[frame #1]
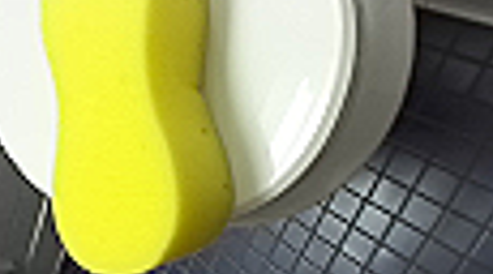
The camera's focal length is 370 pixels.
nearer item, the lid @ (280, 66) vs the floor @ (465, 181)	the lid
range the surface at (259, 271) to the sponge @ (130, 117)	61.8 centimeters
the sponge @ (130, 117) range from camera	22.5 centimeters
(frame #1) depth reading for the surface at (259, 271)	76.4 centimeters
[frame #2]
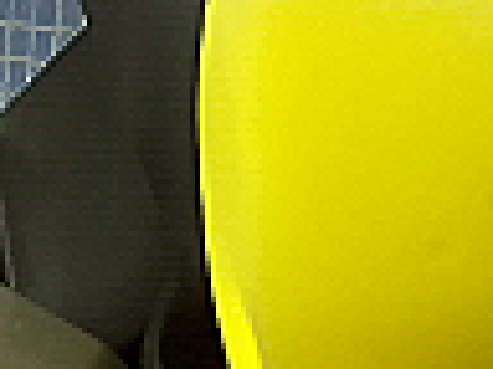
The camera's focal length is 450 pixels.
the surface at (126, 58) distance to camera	26.7 centimeters
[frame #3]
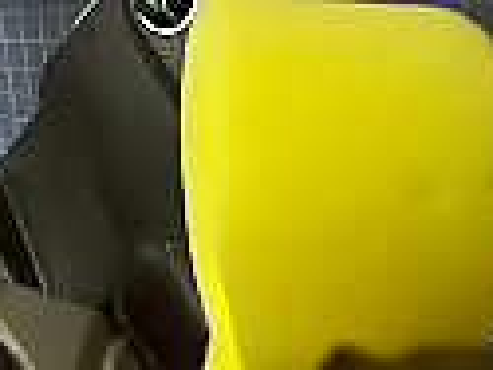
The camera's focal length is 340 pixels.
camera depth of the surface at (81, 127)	31.9 centimeters
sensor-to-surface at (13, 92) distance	71.6 centimeters
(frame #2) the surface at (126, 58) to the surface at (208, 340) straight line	16.7 centimeters
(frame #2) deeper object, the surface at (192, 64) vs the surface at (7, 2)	the surface at (7, 2)
